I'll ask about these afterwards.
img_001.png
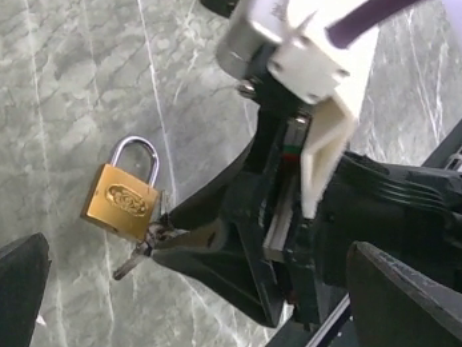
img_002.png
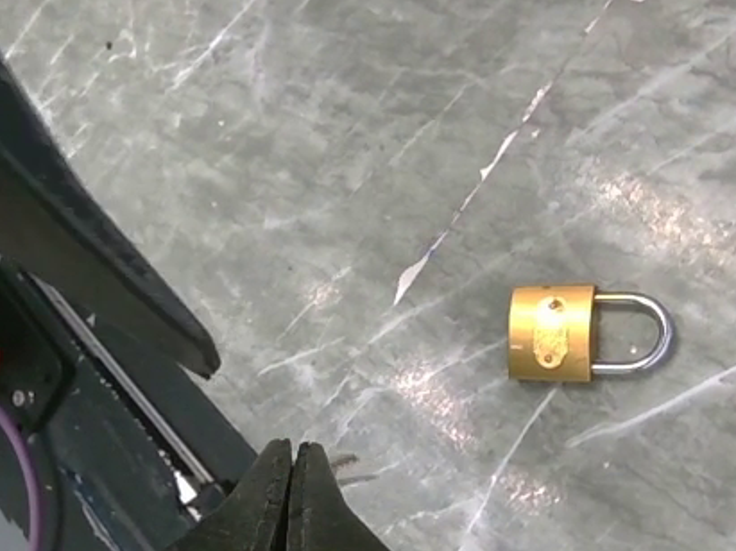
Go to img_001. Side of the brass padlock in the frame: left.
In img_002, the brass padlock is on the right.
